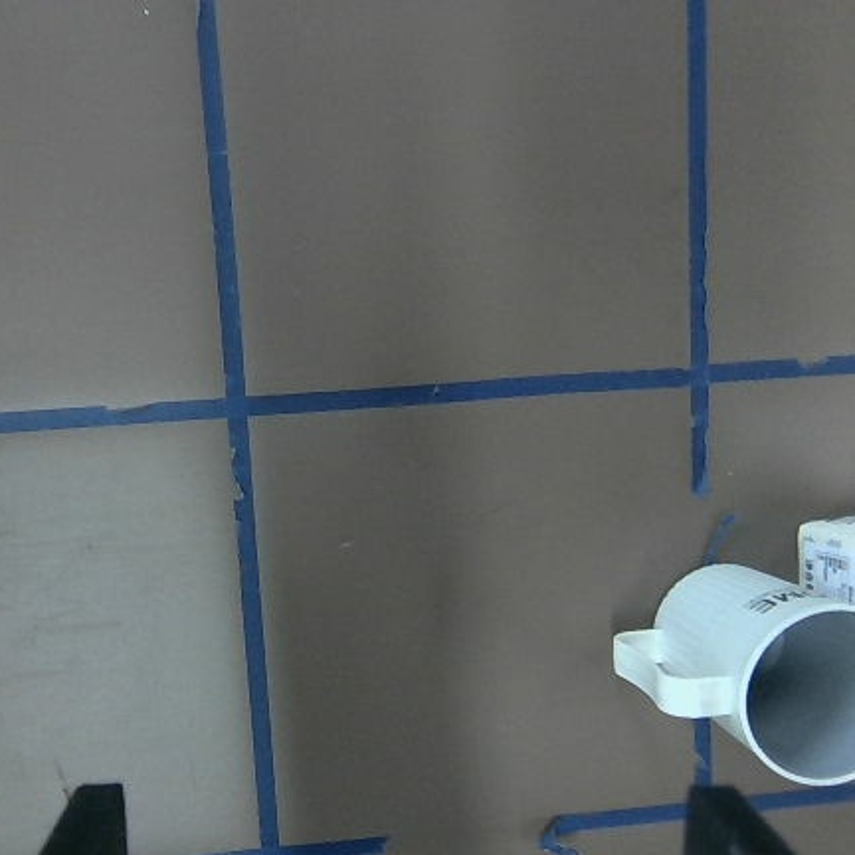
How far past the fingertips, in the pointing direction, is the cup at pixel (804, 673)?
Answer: about 301 mm
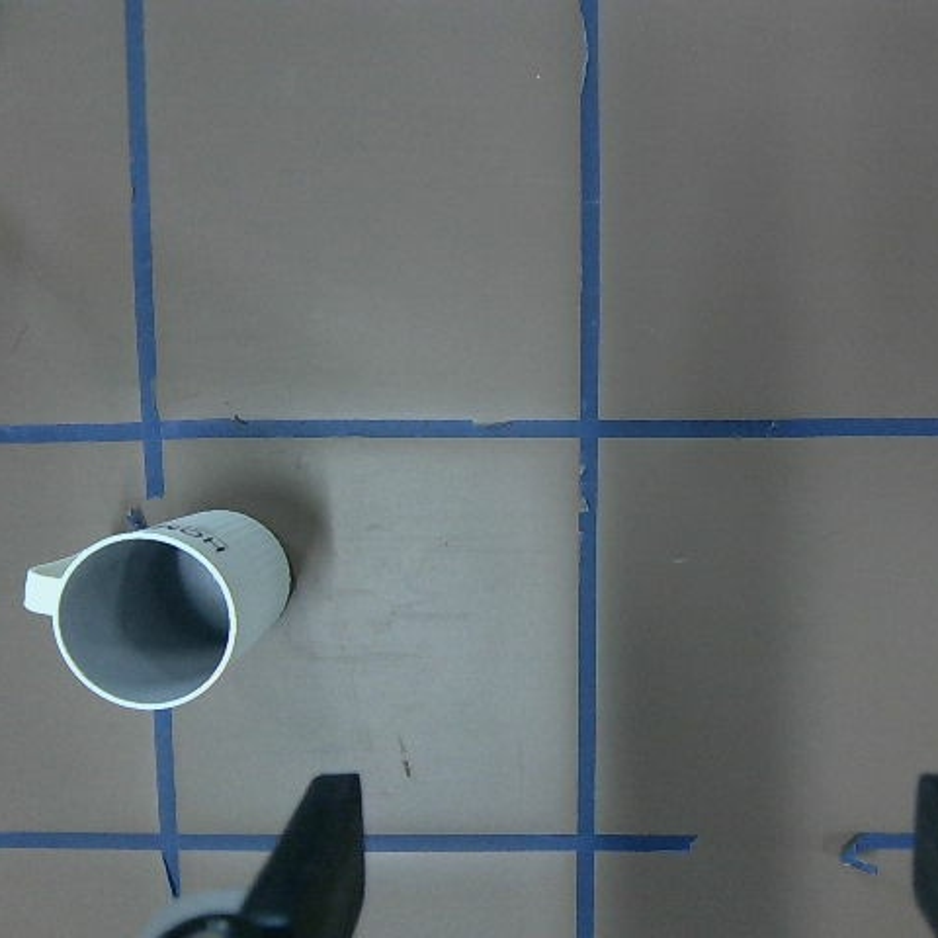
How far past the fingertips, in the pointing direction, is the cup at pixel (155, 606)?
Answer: about 332 mm
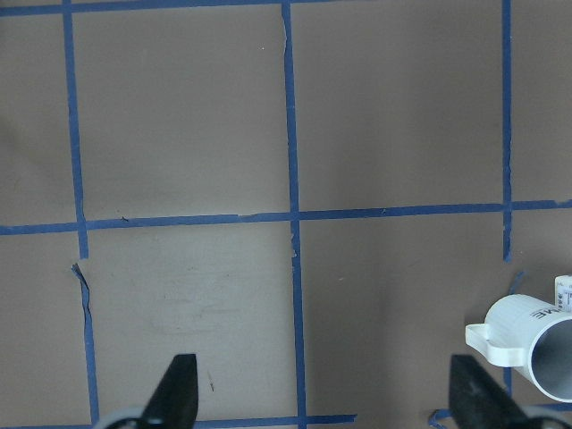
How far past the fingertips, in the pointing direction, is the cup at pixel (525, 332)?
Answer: about 232 mm
